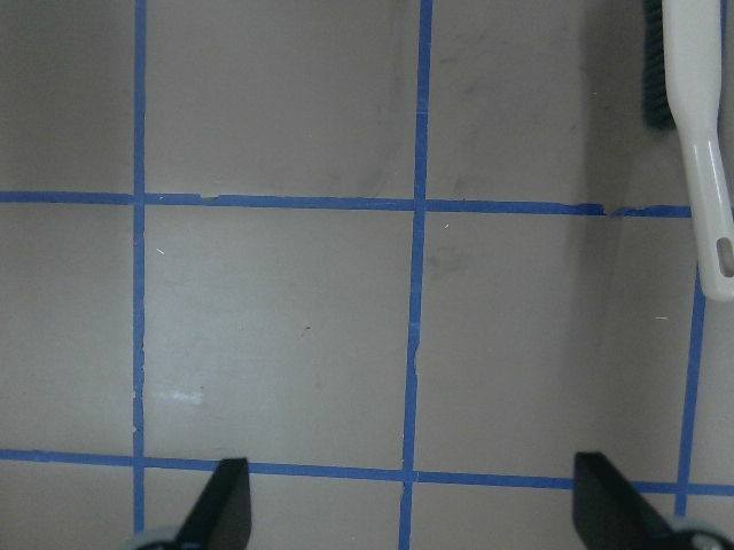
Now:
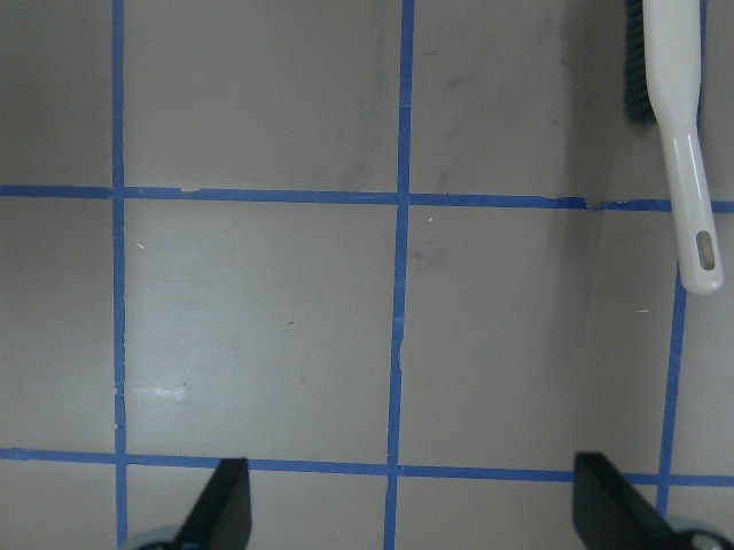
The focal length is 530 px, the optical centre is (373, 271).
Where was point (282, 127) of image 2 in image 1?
[300, 134]
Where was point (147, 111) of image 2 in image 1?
[167, 118]
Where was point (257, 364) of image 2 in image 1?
[274, 369]
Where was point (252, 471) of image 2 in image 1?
[266, 475]
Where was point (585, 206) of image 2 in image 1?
[603, 213]
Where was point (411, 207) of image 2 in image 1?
[427, 214]
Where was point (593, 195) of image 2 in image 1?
[611, 201]
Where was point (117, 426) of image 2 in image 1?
[135, 429]
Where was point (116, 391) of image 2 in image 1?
[135, 394]
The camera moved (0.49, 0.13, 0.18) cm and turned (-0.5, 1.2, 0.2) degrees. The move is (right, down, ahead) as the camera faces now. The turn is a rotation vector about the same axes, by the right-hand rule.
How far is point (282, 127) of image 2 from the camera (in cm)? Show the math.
Match in image 1: (300, 134)
Lens distortion: small
Corrected for the turn = (300, 134) rotated by (0.5, -1.2, -0.2) degrees = (288, 129)
Shift in x = 288 − 282 = 6 px, too small to triangulate
Estimated depth ≈ 44.7 cm
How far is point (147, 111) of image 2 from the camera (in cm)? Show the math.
Match in image 1: (167, 118)
Lens distortion: small
Corrected for the turn = (167, 118) rotated by (0.5, -1.2, -0.2) degrees = (153, 112)
Shift in x = 153 − 147 = 6 px, too small to triangulate
Estimated depth ≈ 44.8 cm
